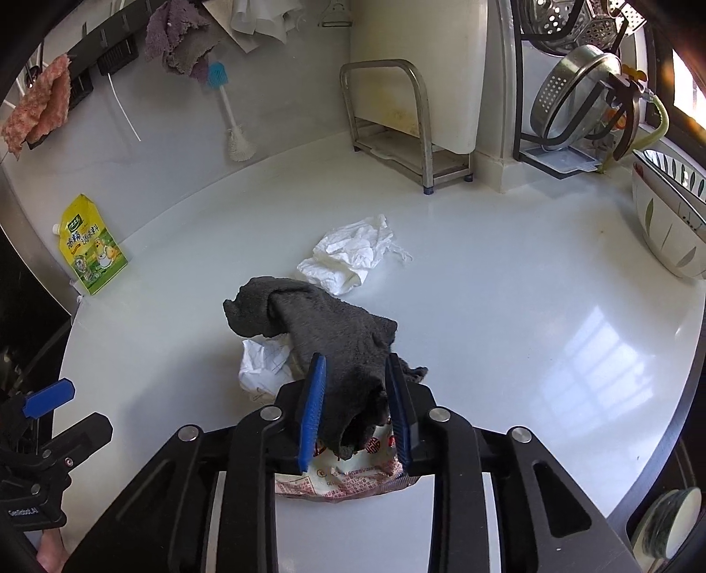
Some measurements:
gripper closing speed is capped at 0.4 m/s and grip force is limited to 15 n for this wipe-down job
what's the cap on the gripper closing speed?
the closing speed is capped at 0.4 m/s.
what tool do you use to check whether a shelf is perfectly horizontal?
a spirit level
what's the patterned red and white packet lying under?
the dark grey cloth
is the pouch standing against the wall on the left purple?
no, that pouch is yellow.
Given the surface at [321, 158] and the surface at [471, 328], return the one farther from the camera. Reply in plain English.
Measured from the camera, the farther of the surface at [321, 158] and the surface at [471, 328] is the surface at [321, 158].
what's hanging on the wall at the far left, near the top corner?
it's a pinkish-orange cloth.
